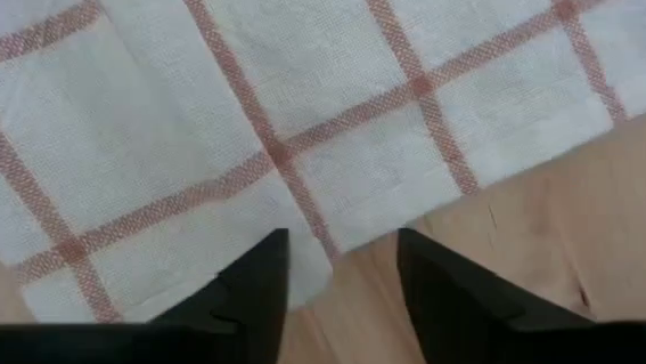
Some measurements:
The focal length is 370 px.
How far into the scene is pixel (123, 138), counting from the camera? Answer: 13.1 centimetres
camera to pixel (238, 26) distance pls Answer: 12.8 centimetres
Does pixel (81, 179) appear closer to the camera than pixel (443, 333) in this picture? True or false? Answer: false
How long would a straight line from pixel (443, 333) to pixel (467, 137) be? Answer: 8.6 centimetres
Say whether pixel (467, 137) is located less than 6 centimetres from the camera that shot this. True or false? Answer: false
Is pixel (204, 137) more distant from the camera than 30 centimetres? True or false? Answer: false
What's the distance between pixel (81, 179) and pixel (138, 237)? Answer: 2.9 centimetres
